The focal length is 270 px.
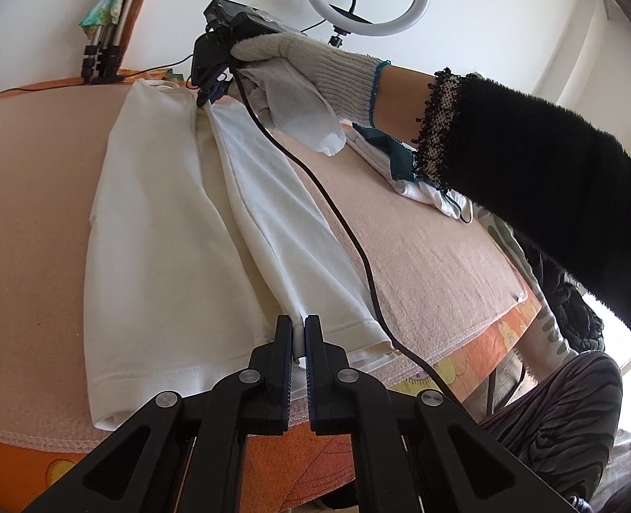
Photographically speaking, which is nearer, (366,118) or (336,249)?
(366,118)

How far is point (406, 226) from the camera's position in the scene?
1.108 feet

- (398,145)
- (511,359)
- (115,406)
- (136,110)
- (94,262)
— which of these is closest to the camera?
(115,406)

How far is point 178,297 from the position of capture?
0.129m

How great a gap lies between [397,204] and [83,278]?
0.381m

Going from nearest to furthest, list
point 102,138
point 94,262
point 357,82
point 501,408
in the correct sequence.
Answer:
point 94,262 < point 357,82 < point 102,138 < point 501,408

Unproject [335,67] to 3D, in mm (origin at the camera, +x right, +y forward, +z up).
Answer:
(18, 171, 146)

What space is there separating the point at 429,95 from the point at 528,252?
723 mm

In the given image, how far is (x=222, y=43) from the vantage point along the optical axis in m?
0.185

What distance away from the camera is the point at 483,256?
0.437 metres

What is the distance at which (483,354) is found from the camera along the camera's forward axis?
22.7 cm

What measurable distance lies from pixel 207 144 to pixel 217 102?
0.509ft

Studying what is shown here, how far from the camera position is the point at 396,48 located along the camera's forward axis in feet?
1.788

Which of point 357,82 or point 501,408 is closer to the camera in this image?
point 357,82

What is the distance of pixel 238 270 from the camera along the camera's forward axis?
155 mm

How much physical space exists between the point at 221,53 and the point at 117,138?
13.1 cm

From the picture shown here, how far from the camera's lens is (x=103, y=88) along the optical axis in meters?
0.279

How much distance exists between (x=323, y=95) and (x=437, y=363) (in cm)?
23.0

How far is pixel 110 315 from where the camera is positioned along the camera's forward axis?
98 mm

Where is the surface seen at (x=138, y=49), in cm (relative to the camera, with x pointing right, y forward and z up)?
(-34.8, 32.9, 41.9)

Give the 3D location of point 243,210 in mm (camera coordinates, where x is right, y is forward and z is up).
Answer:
(-52, 187, 33)

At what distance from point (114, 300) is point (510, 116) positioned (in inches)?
9.52

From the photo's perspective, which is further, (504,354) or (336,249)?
(504,354)
